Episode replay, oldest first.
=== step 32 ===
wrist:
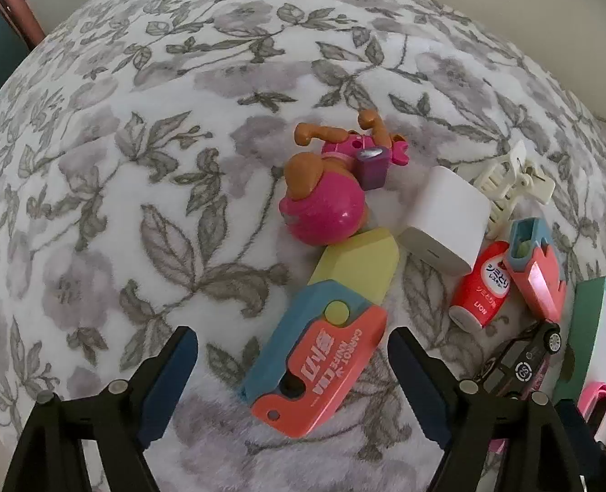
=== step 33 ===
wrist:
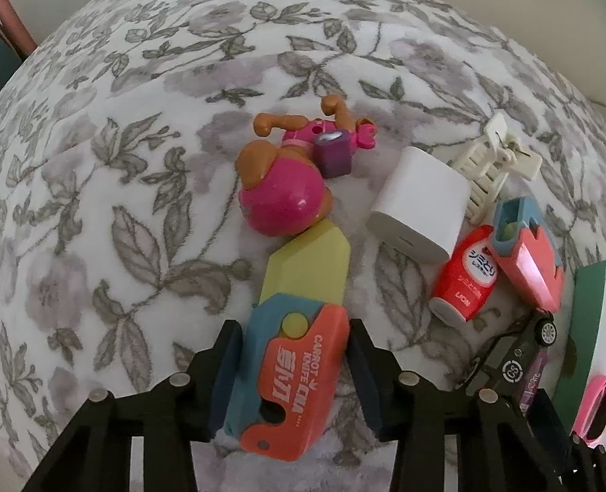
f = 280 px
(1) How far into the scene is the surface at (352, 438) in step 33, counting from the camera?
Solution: 10.9 cm.
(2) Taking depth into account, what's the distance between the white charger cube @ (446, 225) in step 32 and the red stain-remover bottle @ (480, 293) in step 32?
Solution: 4.0 cm.
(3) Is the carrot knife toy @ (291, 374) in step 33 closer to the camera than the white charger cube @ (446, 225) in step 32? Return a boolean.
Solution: True
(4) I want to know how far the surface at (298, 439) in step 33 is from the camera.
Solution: 8.6 cm.
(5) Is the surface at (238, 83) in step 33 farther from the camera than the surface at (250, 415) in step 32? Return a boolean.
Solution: True
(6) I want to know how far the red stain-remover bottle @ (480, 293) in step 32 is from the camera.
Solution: 11.8 cm.
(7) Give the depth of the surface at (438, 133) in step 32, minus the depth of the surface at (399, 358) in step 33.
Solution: 4.2 cm.
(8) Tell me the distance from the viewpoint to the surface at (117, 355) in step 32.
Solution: 12.4 cm.
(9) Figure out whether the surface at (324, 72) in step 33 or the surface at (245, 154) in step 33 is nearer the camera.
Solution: The surface at (245, 154) in step 33.
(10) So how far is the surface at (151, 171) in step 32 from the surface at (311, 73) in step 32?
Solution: 12.3 cm.
